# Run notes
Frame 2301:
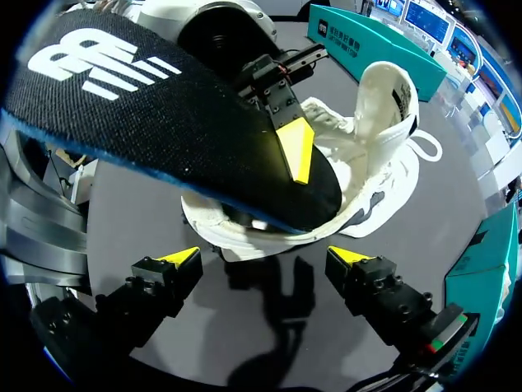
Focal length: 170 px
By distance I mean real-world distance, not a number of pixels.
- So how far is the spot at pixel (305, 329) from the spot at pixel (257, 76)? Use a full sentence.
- From the spot at pixel (305, 329) to the spot at pixel (257, 76) it is 258 mm.
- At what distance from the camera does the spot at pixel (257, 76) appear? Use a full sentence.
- The estimated depth of the spot at pixel (257, 76) from the camera is 115 mm.
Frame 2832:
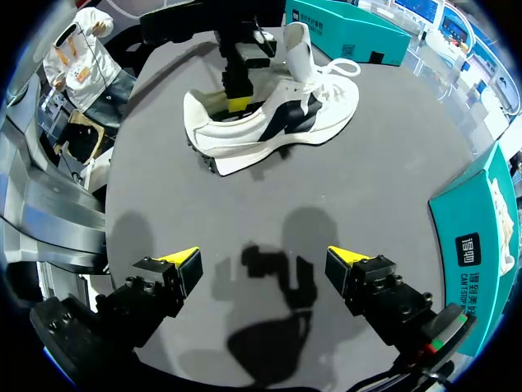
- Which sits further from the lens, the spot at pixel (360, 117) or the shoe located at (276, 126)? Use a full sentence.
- Between the spot at pixel (360, 117) and the shoe located at (276, 126), the one that lies farther from the camera is the spot at pixel (360, 117).
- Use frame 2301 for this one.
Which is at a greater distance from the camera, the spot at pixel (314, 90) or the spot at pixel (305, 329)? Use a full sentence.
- For the spot at pixel (314, 90) versus the spot at pixel (305, 329), the deeper object is the spot at pixel (314, 90).
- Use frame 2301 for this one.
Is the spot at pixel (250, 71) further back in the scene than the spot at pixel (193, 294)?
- no
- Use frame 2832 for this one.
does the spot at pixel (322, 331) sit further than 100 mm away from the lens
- yes
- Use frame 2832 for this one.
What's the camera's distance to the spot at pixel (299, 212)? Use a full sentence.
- The spot at pixel (299, 212) has a depth from the camera of 230 mm.
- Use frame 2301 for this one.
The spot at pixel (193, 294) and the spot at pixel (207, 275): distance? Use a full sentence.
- Going straight from the spot at pixel (193, 294) to the spot at pixel (207, 275) covers 31 mm.
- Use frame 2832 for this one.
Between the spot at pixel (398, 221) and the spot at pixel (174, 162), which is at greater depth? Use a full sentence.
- Depth comparison of the spot at pixel (398, 221) and the spot at pixel (174, 162): the farther is the spot at pixel (174, 162).
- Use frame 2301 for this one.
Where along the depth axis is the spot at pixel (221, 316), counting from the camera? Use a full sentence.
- By my estimate, the spot at pixel (221, 316) is 164 mm from the camera.
